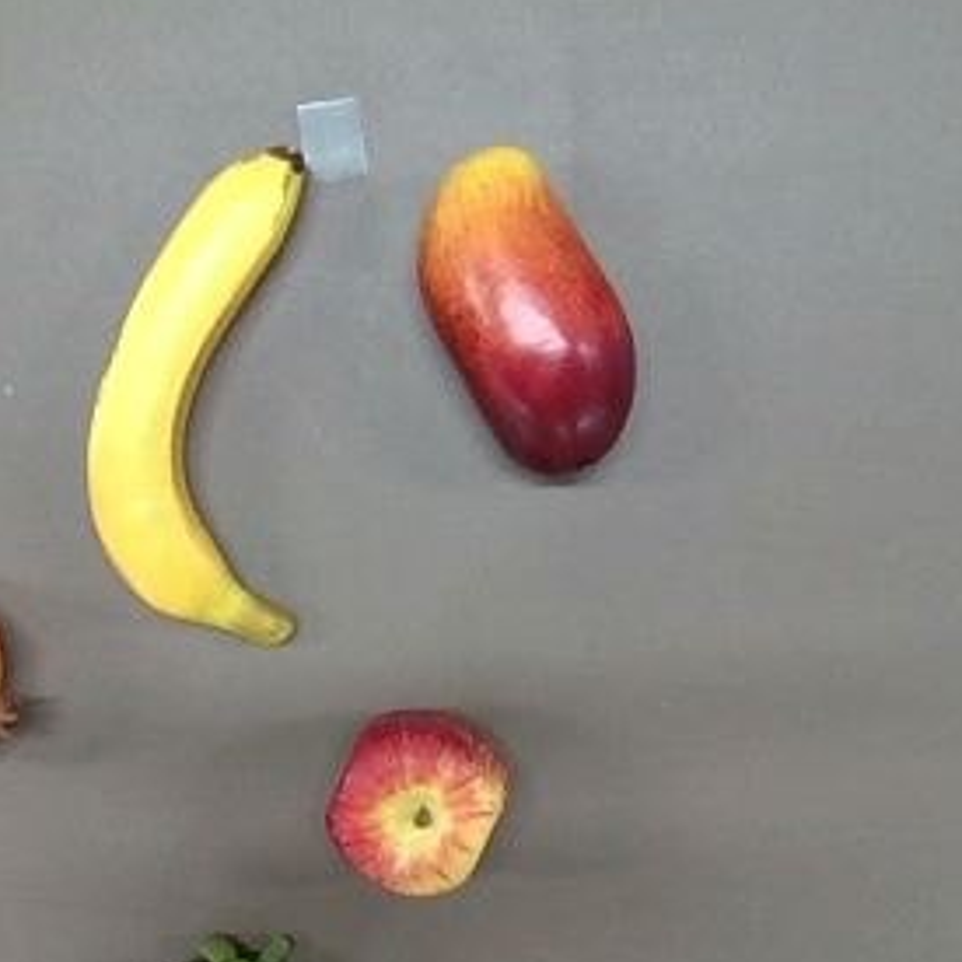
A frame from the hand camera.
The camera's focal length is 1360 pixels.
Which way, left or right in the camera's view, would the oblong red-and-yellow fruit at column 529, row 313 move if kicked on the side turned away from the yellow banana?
left
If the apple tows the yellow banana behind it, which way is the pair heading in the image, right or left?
right
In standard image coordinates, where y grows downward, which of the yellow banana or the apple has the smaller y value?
the yellow banana
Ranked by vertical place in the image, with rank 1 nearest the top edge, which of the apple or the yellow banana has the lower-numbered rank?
the yellow banana
